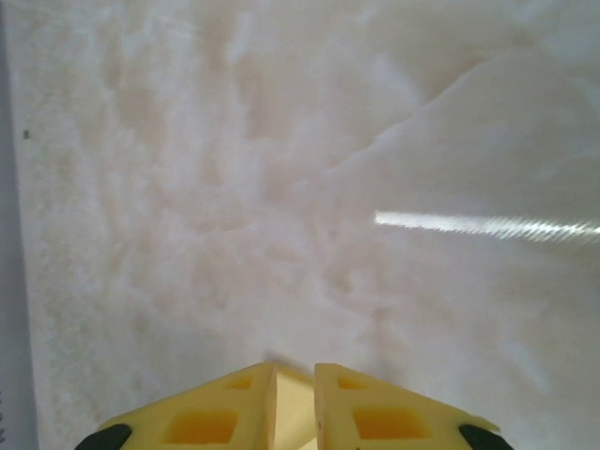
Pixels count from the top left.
Question: I want to know how far point (421, 223) is from the camera.
Answer: 136 millimeters from the camera.

Question: distance from camera to point (39, 118)?
Answer: The camera is 437 millimeters from point (39, 118).

Question: How far into the scene is point (469, 335), counting from the camera?
Answer: I'd say 127 millimeters.

Question: How far is point (469, 335) located from point (271, 310)?
Answer: Roughly 92 millimeters.

Question: Give me the depth of point (271, 310).
Answer: Maybe 190 millimeters.

Question: What is the Euclidean distance between point (22, 64) and point (39, 118)?
Answer: I'd say 96 millimeters.

